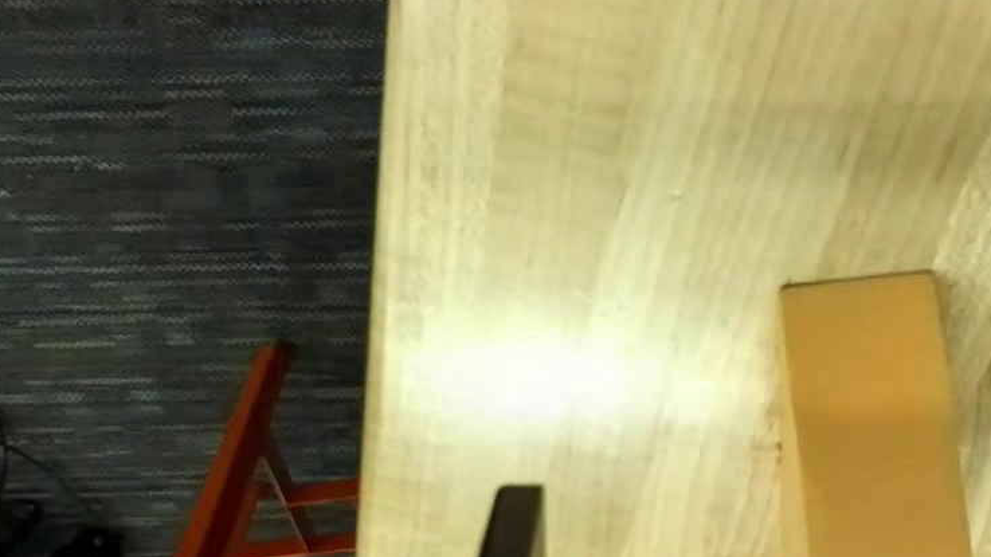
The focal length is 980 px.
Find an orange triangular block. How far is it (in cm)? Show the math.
Pixel: (884, 439)
Endpoints: (783, 441), (955, 423)
Size in pixels = sqrt((955 - 783)^2 + (441 - 423)^2) = 173 px
Real size: about 4.0 cm
Depth = focal length * real size / size in pixels = 980 * 4.0 / 173 = 22.7 cm
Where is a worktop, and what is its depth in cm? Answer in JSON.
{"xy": [637, 133], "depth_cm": 22.0}
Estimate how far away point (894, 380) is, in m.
0.23
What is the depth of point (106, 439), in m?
1.43
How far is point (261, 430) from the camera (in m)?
1.24
